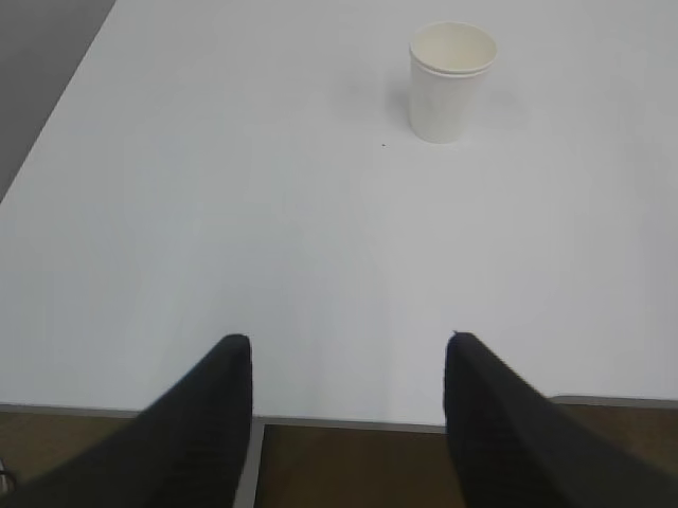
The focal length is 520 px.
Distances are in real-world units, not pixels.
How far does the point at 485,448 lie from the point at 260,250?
340 mm

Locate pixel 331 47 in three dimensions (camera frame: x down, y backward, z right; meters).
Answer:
(-0.213, -0.587, -0.009)

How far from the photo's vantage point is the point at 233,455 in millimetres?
103

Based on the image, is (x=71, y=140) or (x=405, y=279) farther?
(x=71, y=140)

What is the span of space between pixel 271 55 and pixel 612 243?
0.391m

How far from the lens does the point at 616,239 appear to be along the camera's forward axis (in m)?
0.431

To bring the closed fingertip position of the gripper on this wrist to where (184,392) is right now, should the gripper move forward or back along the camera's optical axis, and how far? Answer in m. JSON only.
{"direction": "back", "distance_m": 0.030}

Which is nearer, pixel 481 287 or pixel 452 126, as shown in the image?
pixel 481 287

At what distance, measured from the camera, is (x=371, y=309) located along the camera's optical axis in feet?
1.274

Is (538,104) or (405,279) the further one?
(538,104)

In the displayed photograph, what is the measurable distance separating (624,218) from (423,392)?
0.240 m

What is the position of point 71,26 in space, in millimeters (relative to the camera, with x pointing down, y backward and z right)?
(-319, -797, -406)

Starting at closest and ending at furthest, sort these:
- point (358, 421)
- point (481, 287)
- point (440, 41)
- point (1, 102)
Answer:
point (358, 421)
point (481, 287)
point (440, 41)
point (1, 102)

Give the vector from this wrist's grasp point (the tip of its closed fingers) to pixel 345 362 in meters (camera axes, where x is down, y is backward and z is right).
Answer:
(0.056, -0.242, 0.002)

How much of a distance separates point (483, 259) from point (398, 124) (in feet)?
0.562

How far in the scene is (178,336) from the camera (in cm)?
37.3

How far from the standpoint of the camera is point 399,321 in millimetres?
383

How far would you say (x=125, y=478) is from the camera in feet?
0.217

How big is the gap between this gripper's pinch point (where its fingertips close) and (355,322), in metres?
0.263

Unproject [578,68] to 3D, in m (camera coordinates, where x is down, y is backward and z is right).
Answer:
(-0.183, -0.568, 0.259)

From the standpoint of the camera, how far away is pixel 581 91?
546mm

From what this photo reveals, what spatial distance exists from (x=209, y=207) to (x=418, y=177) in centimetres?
18.8

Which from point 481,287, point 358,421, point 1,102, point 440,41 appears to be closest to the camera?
point 358,421

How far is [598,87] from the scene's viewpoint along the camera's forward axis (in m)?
0.549

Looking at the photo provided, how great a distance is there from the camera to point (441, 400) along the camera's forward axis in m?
0.348

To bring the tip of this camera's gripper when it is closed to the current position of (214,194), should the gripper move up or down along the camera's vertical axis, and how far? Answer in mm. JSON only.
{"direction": "up", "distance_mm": 69}

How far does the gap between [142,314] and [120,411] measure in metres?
0.069
